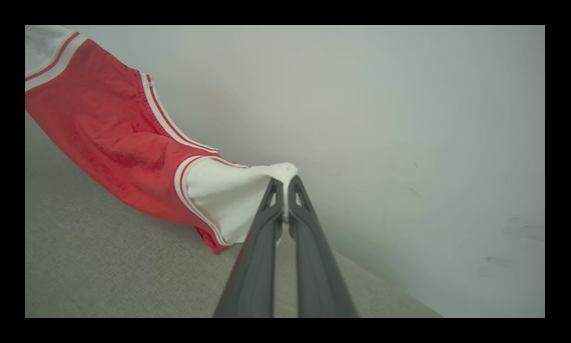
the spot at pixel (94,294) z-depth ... 20.1 centimeters
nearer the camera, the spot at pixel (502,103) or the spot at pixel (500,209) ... The spot at pixel (502,103)
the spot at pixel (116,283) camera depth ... 21.4 centimeters
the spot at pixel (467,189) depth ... 31.7 centimeters
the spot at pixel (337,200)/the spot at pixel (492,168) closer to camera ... The spot at pixel (492,168)
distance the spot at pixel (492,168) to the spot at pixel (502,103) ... 9.9 centimeters
